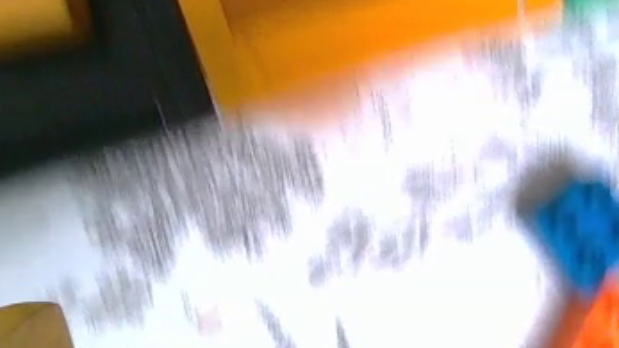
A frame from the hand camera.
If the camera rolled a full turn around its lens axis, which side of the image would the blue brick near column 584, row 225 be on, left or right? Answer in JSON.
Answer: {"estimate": "right"}
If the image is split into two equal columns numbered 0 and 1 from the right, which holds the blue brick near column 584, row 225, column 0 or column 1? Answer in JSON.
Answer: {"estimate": "column 0"}
